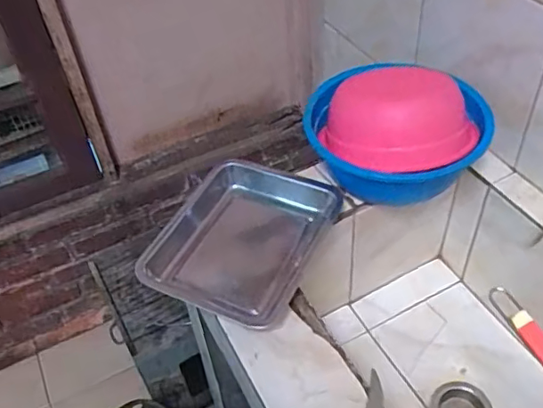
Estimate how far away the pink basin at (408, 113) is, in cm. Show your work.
Opposite edges: (318, 132), (479, 132)
Physical size ≈ 26.9 cm
Size in the image = 479 - 318 = 161 px
Focal length ≈ 560 px
Depth = focal length · physical size / size in the image = 560 · 26.9 / 161 = 93.6 cm
